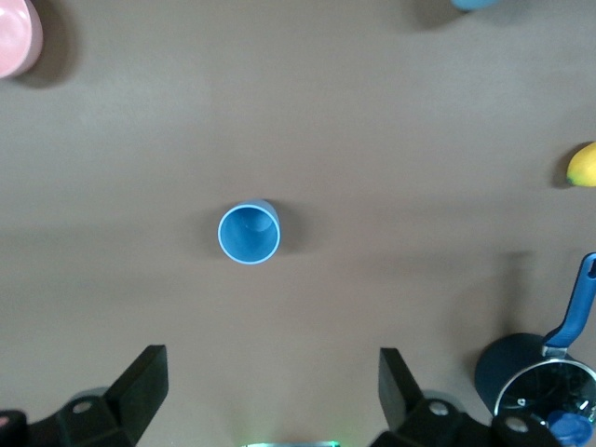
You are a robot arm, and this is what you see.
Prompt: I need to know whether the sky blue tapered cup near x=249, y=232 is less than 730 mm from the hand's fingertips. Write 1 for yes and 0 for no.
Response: 1

